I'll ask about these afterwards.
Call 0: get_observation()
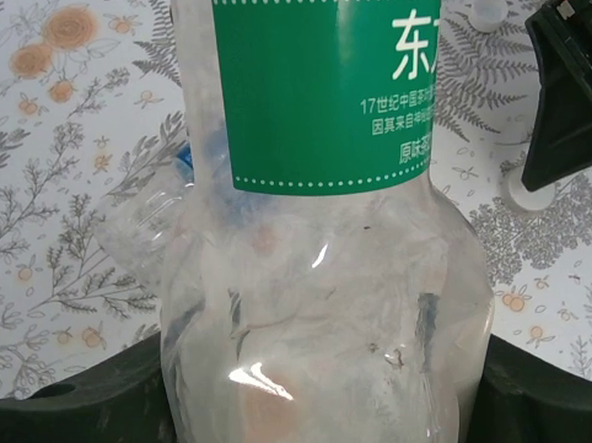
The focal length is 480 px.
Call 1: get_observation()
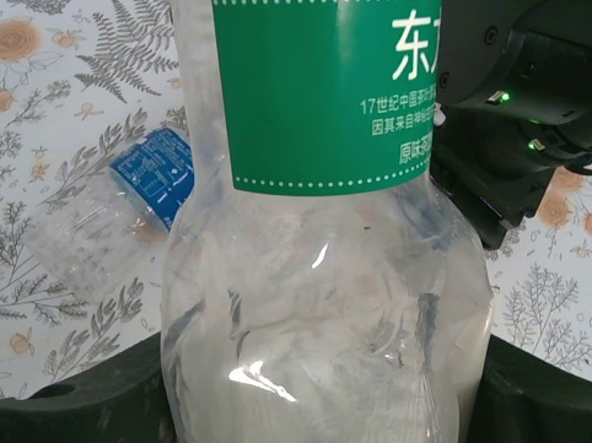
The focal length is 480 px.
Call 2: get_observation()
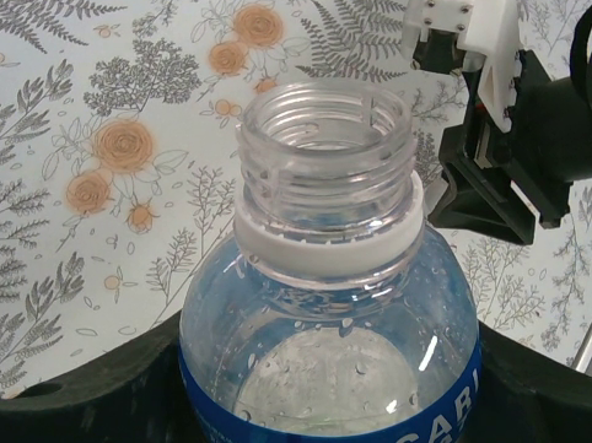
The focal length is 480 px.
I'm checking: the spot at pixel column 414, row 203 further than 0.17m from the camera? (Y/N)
N
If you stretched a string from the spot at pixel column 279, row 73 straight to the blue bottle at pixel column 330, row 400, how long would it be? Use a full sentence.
In the real scene, the spot at pixel column 279, row 73 and the blue bottle at pixel column 330, row 400 are separated by 0.343m, point to point.
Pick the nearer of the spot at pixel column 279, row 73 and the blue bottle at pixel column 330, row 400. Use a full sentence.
Between the spot at pixel column 279, row 73 and the blue bottle at pixel column 330, row 400, the one more in the foreground is the blue bottle at pixel column 330, row 400.
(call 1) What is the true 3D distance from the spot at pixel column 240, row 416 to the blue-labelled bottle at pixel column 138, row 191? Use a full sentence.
The blue-labelled bottle at pixel column 138, row 191 lies at a distance from the spot at pixel column 240, row 416 of about 0.264m.
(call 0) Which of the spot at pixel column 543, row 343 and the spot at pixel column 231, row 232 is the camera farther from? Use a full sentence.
When the spot at pixel column 543, row 343 and the spot at pixel column 231, row 232 are compared by camera distance, the farther is the spot at pixel column 543, row 343.
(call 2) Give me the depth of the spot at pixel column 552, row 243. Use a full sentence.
The camera is separated from the spot at pixel column 552, row 243 by 0.399m.
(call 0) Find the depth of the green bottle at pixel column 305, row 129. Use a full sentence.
The green bottle at pixel column 305, row 129 sits 0.065m from the camera.
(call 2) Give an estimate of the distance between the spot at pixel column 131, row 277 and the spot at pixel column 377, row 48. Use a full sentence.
A straight line from the spot at pixel column 131, row 277 to the spot at pixel column 377, row 48 would be 0.275m long.
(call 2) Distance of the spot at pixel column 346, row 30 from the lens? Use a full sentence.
The depth of the spot at pixel column 346, row 30 is 0.415m.
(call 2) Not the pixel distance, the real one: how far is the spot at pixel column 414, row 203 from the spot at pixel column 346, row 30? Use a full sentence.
The distance from the spot at pixel column 414, row 203 to the spot at pixel column 346, row 30 is 0.366m.
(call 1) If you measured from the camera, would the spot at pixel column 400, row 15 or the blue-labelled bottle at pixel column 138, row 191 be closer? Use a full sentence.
Checking the spot at pixel column 400, row 15 against the blue-labelled bottle at pixel column 138, row 191, the one with less depth is the spot at pixel column 400, row 15.
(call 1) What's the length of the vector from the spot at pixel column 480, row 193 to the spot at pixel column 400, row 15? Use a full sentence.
The 3D distance between the spot at pixel column 480, row 193 and the spot at pixel column 400, row 15 comes to 0.245m.
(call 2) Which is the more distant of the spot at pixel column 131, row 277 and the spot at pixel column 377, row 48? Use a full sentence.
Between the spot at pixel column 377, row 48 and the spot at pixel column 131, row 277, the one that lies farther from the camera is the spot at pixel column 377, row 48.
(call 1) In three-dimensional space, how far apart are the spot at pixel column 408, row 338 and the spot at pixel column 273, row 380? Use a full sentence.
The distance separating the spot at pixel column 408, row 338 and the spot at pixel column 273, row 380 is roughly 0.023m.
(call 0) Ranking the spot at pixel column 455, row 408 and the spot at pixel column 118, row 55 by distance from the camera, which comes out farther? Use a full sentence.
Comparing the spot at pixel column 455, row 408 with the spot at pixel column 118, row 55, the object at greater depth is the spot at pixel column 118, row 55.
